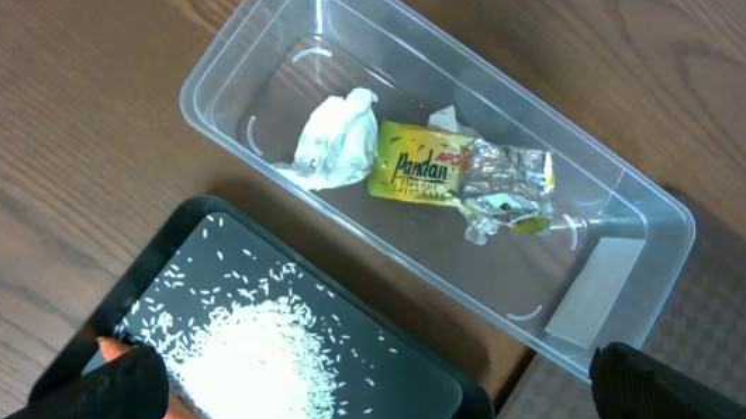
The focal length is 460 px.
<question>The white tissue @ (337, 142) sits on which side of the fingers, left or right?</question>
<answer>Left.</answer>
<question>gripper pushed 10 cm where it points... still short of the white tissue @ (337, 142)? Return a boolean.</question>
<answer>True</answer>
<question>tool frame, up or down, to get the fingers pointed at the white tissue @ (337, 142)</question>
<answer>Down.</answer>
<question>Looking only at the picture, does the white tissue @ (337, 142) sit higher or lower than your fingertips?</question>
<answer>Higher.</answer>
